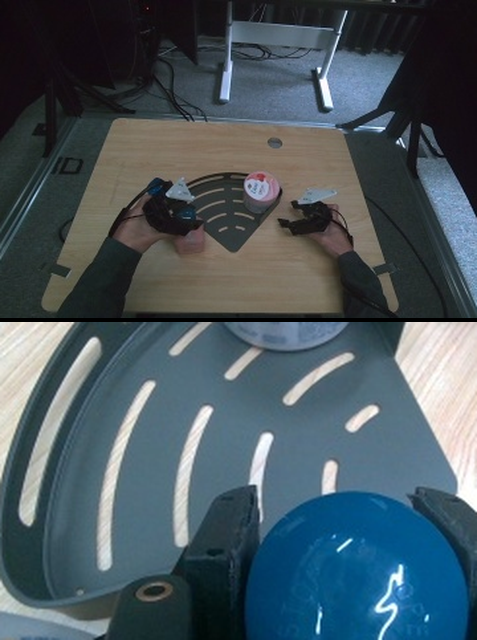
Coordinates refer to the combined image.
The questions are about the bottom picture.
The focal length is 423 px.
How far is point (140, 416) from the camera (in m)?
0.247
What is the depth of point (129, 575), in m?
0.214
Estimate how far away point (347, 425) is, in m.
0.246
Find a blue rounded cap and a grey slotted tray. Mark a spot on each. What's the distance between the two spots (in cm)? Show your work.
Blue rounded cap: pixel (357, 615), depth ≈ 7.1 cm
Grey slotted tray: pixel (127, 470), depth ≈ 23.5 cm
Offset across the image ≈ 11.2 cm
Depth offset = 23.5 − 7.1 = 16.4 cm
Total distance = √(offset across the image² + depth offset²) = √(11.2² + 16.4²) = 19.9 cm
